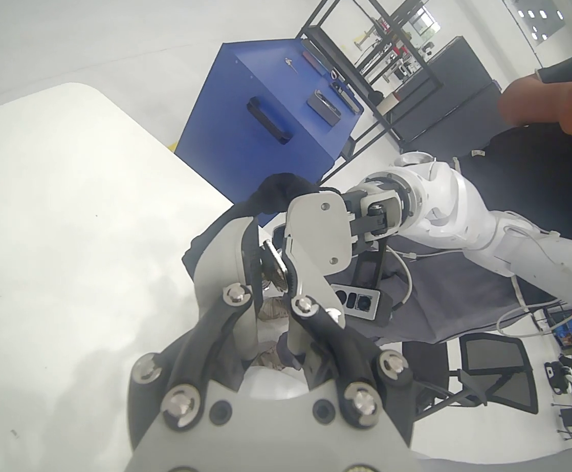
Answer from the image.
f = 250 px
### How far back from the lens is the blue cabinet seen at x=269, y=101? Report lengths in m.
0.63

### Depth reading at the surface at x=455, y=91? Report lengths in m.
3.57

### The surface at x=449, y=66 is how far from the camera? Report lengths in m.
3.42

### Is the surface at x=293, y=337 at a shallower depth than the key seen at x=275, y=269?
yes

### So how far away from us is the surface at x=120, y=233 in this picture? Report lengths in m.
0.41

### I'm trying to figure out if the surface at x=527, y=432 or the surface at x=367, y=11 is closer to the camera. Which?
surface at x=527, y=432

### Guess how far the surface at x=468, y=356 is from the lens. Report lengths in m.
1.42

